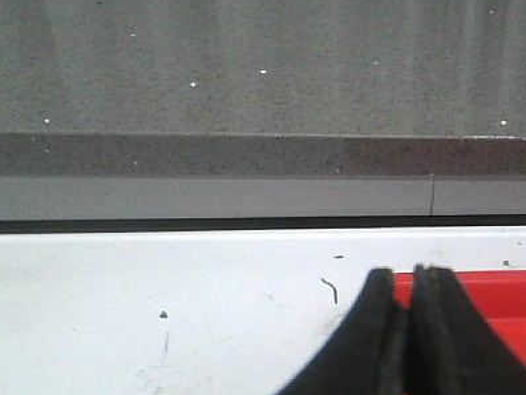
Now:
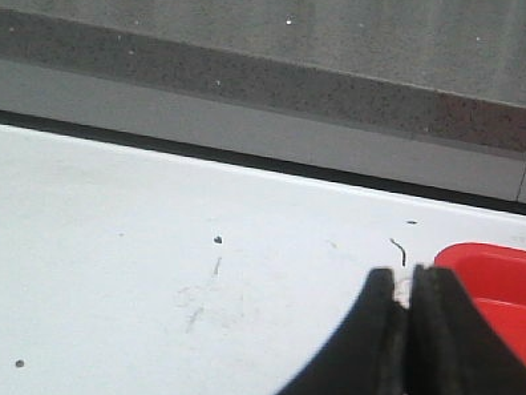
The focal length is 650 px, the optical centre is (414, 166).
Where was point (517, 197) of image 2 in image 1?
[430, 211]
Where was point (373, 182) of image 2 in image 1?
[297, 223]
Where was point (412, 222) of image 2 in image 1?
[339, 257]
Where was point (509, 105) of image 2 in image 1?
[407, 137]
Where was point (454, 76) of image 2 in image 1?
[356, 114]
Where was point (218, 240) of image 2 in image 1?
[163, 315]
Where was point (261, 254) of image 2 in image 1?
[205, 321]
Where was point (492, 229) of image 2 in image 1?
[411, 248]
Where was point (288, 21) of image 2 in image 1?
[193, 83]
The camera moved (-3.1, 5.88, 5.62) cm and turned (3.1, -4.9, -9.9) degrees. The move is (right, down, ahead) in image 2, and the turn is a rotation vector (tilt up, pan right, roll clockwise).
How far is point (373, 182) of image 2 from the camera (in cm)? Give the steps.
Match in image 1: (297, 223)
Lens distortion: small
Corrected for the turn = (297, 223) rotated by (-3.1, 4.9, 9.9) degrees = (342, 241)
Parallax in y = 241 − 182 = 59 px
Pixels from centre = 241 − 166 = 75 px
Depth = (focal length × move down − pixels from centre × move ahead) ÷ parallax = (650 × 5.88 − 75 × 5.62) ÷ 59 = (3822 − 421.5) ÷ 59 = 3400.5 ÷ 59 = 57.6 cm
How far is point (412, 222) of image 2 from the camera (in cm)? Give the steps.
Match in image 1: (339, 257)
Lens distortion: small
Corrected for the turn = (339, 257) rotated by (-3.1, 4.9, 9.9) degrees = (377, 283)
Parallax in y = 283 − 222 = 61 px
Pixels from centre = 283 − 166 = 117 px
Depth = (focal length × move down − pixels from centre × move ahead) ÷ parallax = (650 × 5.88 − 117 × 5.62) ÷ 61 = (3822 − 657.54) ÷ 61 = 3164.46 ÷ 61 = 51.9 cm
